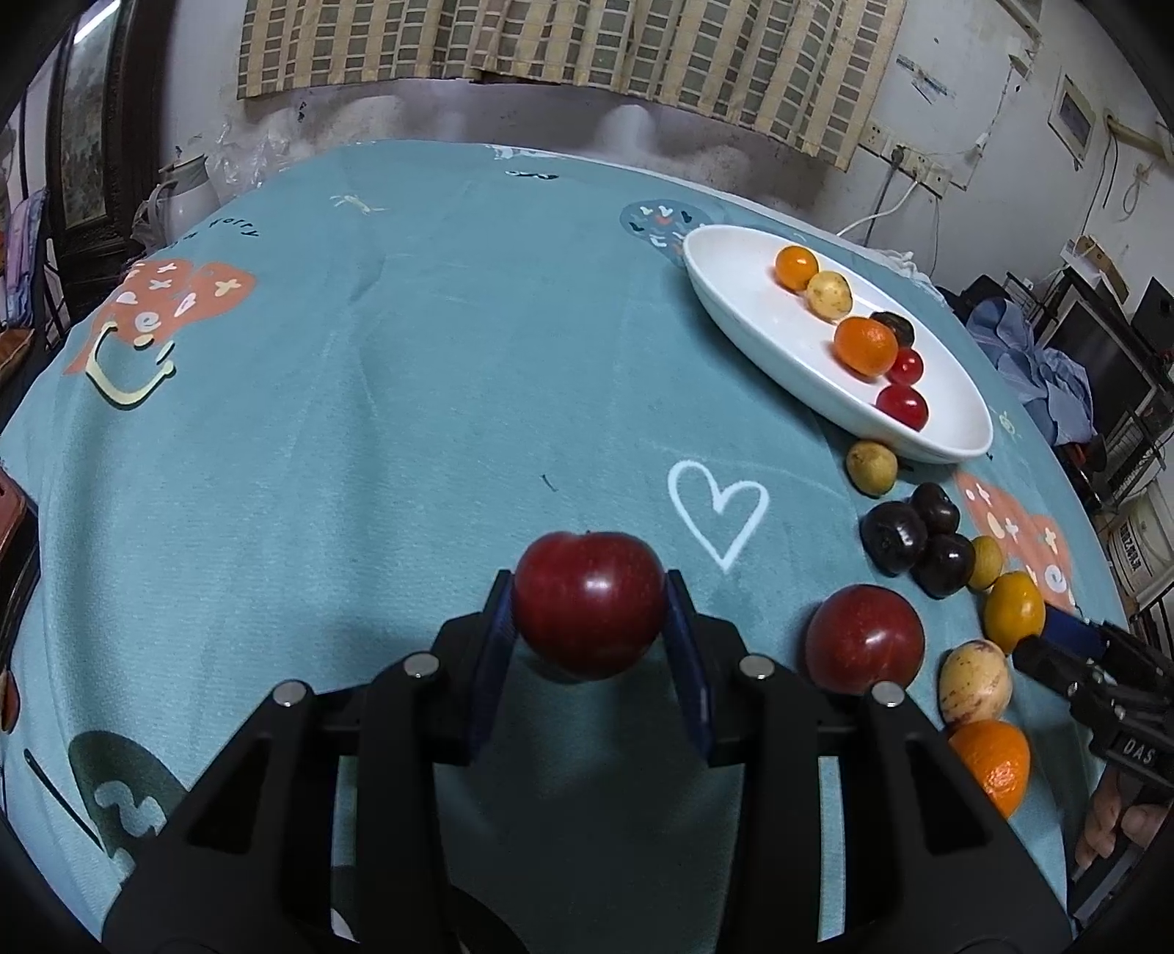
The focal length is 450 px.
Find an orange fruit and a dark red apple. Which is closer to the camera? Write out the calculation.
Orange fruit: at (866, 346), depth ≈ 23.7 cm
Dark red apple: at (588, 597), depth ≈ 9.4 cm
Depths: 9.4 < 23.7
Closer: dark red apple
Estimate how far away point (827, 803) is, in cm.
9.5
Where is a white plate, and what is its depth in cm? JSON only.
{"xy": [960, 419], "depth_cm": 24.3}
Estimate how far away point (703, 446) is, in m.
0.18
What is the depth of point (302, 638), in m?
0.10
